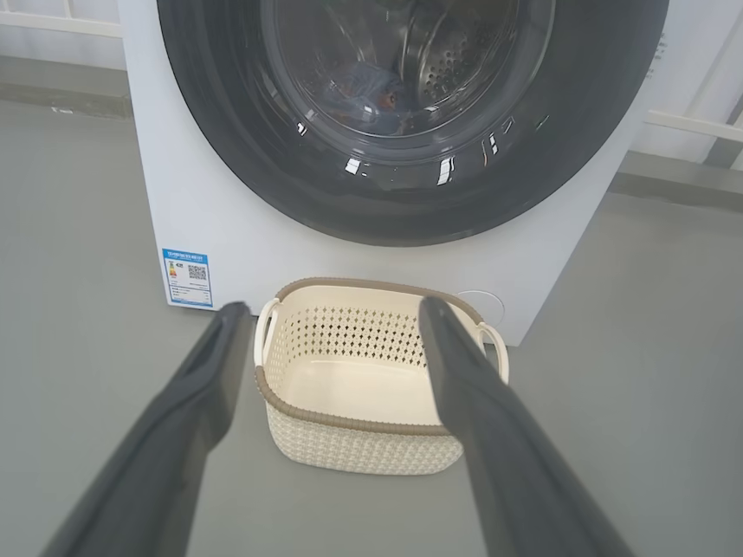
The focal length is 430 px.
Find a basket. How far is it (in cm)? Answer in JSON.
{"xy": [357, 449], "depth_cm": 44.4}
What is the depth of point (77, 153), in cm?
108.1
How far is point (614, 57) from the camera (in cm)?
39.7
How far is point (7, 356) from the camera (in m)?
0.572
